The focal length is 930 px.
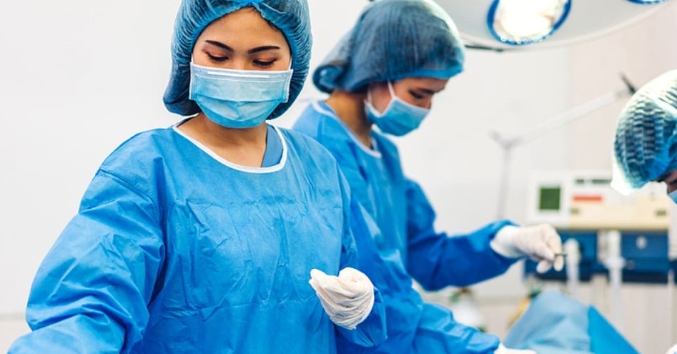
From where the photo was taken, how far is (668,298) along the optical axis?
3.68m

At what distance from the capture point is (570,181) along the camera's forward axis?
3.53 m

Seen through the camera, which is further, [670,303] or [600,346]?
[670,303]

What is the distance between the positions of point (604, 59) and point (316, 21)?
1786 mm

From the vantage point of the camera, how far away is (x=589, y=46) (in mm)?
4056

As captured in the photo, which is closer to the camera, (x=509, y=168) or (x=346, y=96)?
(x=346, y=96)

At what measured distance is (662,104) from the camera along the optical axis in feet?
5.85

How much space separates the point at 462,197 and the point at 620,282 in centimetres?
94

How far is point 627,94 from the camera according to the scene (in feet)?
11.1

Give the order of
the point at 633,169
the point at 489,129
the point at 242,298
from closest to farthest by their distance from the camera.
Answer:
the point at 242,298 < the point at 633,169 < the point at 489,129

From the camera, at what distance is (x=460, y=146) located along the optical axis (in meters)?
3.98

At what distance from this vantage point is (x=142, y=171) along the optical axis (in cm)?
136

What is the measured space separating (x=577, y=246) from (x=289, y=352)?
2086 mm

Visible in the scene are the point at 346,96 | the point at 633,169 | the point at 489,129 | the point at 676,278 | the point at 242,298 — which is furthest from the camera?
the point at 489,129

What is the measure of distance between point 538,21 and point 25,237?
5.48 feet

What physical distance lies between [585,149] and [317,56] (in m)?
1.72

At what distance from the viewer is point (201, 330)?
1.38 m

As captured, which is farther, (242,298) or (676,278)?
(676,278)

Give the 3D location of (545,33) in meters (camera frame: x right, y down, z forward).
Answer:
(0.45, -0.31, 2.01)

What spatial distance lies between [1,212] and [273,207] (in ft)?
5.23

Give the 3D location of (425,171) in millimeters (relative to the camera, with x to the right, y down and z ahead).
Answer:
(362, -24, 3880)

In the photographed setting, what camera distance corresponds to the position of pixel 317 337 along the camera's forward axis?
1.51m

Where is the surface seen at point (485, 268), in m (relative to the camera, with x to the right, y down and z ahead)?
(0.36, 0.22, 2.29)
